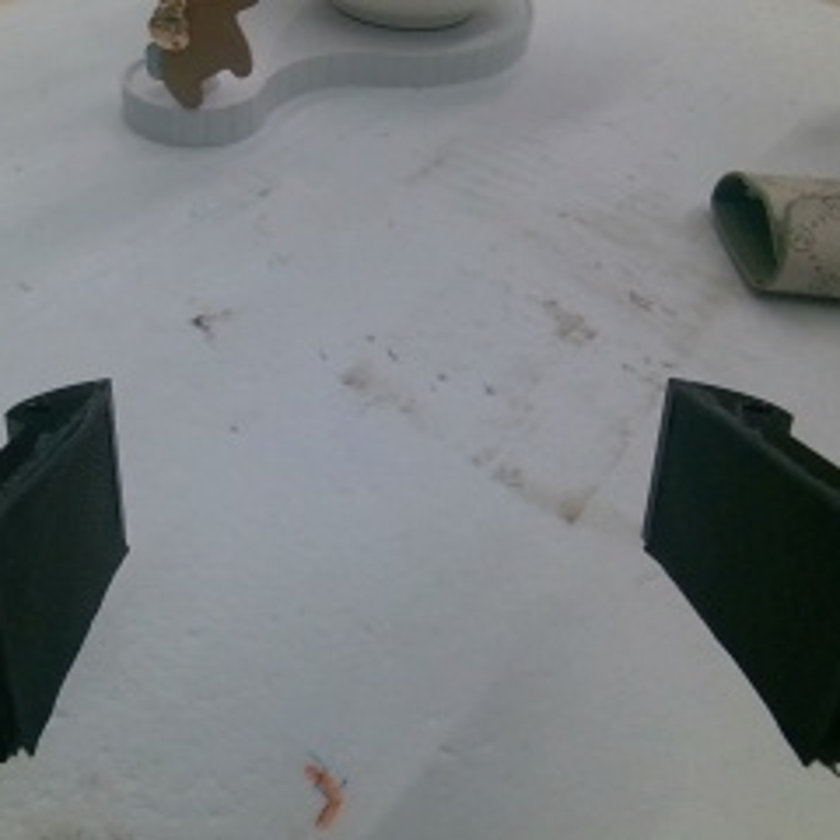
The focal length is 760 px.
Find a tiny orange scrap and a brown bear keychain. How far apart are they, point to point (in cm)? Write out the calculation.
Tiny orange scrap: at (330, 785), depth ≈ 14.5 cm
Brown bear keychain: at (197, 47), depth ≈ 27.5 cm
Offset across the image ≈ 21.1 cm
Depth offset = 27.5 - 14.5 = 13.0 cm
Distance = sqrt(offset across the image^2 + depth offset^2) = sqrt(21.1^2 + 13.0^2) = 24.8 cm
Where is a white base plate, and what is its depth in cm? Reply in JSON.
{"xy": [316, 50], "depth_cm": 33.7}
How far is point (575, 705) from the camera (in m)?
0.16
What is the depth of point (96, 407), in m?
0.10
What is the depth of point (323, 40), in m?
0.34
